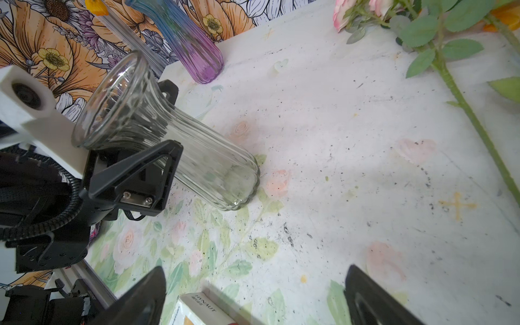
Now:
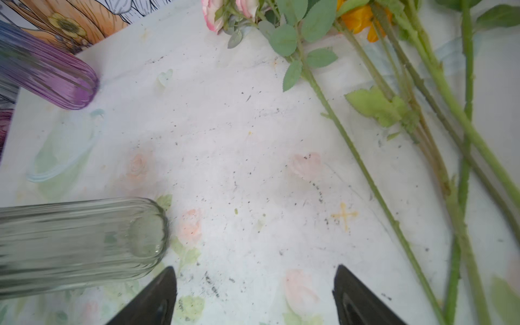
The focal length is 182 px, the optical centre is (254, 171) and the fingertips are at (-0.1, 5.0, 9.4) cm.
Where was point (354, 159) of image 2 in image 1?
[483, 151]
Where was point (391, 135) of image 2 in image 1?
out of view
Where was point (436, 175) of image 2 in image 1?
out of view
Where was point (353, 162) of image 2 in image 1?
[480, 155]
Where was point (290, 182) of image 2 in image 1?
[393, 162]
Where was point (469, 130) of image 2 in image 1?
out of view
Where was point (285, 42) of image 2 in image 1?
[421, 33]
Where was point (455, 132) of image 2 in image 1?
out of view
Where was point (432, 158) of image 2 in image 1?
out of view
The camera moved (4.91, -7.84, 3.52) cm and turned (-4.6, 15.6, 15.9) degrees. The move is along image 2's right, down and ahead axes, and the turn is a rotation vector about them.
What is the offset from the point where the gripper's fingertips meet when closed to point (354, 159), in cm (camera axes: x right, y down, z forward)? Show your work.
Match in image 1: (483, 151)
Lens distortion: small
Without the rotation = (483, 151) rotated by (4.6, -15.6, -15.9) degrees = (377, 99)
Parallax in y = 99 − 159 = -60 px
Pixels from centre = 99 − 171 = -72 px
Depth = (focal length × move down − pixels from centre × move ahead) ÷ parallax = (182 × (-7.84) − (-72) × 3.52) ÷ (-60) = (-1426.88 − (-253.44)) ÷ (-60) = -1173.44 ÷ (-60) = 19.6 cm
Right of the camera = (x − centre x) × depth ÷ focal length = (354 − 254) × 19.6 ÷ 182 = 10.8 cm
Down from the camera = (y − centre y) × depth ÷ focal length = (159 − 171) × 19.6 ÷ 182 = -1.3 cm
From the fingertips = (right, down, depth) − fingertips = (10.8, -1.3, 19.6) − (-0.1, 5.0, 9.4) = (10.9, -6.3, 10.2) cm
If I closed now, would that point be between the fingertips? no
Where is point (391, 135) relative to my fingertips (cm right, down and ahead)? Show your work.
Match in image 1: out of view, so can't triangulate
Depth by eye ≈ 18.9 cm
Right of the camera = (x − centre x) × depth ÷ focal length = (391 − 254) × 18.9 ÷ 182 = 14.2 cm
Down from the camera = (y − centre y) × depth ÷ focal length = (135 − 171) × 18.9 ÷ 182 = -3.7 cm
From the fingertips = (right, down, depth) − fingertips = (14.2, -3.7, 18.9) − (-0.1, 5.0, 9.4) = (14.3, -8.7, 9.5) cm
If I closed now, would that point be between the fingertips? no
